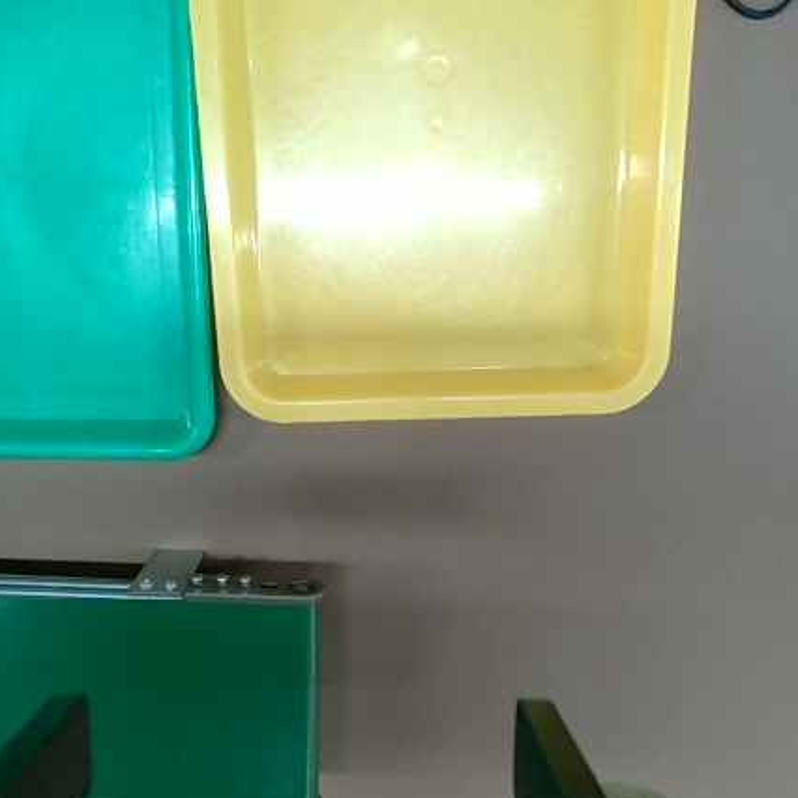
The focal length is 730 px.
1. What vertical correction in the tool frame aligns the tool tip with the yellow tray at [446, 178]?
up by 18.9 cm
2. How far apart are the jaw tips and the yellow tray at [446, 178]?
around 34.9 cm
